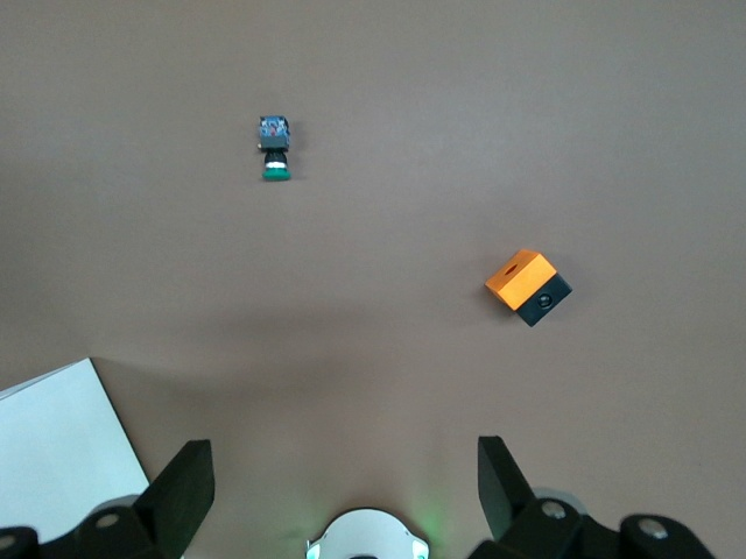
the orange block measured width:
7.5 cm
